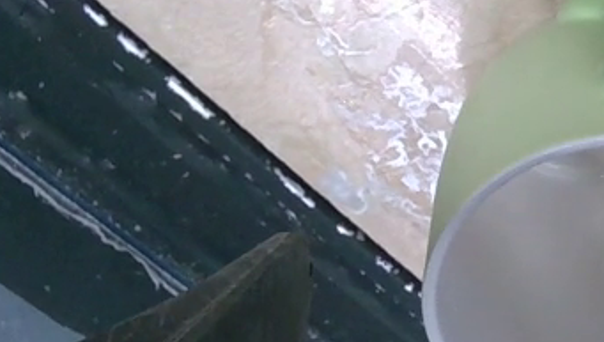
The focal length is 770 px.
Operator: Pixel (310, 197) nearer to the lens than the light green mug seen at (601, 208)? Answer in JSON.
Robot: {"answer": false}
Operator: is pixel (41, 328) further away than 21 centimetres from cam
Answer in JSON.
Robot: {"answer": true}
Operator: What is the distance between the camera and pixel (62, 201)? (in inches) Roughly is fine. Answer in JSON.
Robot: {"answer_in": 11}
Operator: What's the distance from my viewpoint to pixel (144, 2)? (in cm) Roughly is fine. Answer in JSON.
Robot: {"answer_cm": 25}
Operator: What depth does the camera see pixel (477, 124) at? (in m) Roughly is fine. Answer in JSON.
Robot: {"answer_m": 0.17}
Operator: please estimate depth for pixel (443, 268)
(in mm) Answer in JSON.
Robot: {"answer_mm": 157}
